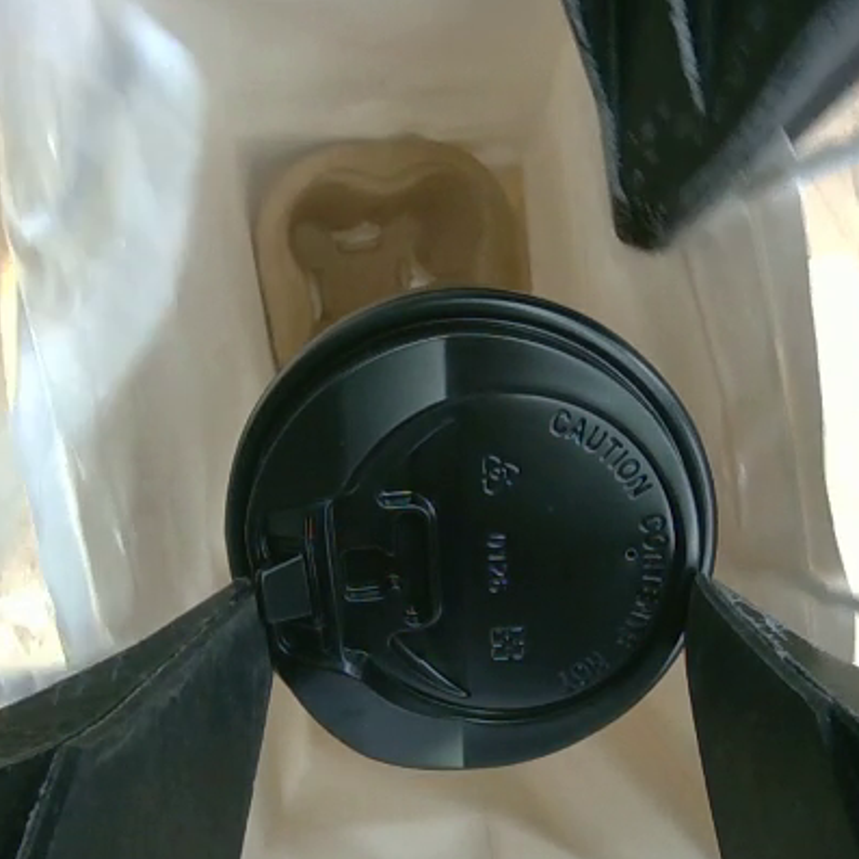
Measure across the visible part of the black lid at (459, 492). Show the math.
Physical span ≈ 8.2 cm
Edge pixels: (376, 308), (573, 741)
Span in pixels = √((573 - 376)² + (741 - 308)²) = 476 px
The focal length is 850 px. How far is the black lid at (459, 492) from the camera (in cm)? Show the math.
Depth = focal length × physical span / span in pixels = 850 × 8.2 / 476 = 14.6 cm
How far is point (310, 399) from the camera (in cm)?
13.7
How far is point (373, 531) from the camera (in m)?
0.141
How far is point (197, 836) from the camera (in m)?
0.106
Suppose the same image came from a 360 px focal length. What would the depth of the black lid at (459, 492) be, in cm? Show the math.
Depth = focal length × physical span / span in pixels = 360 × 8.2 / 476 = 6.2 cm
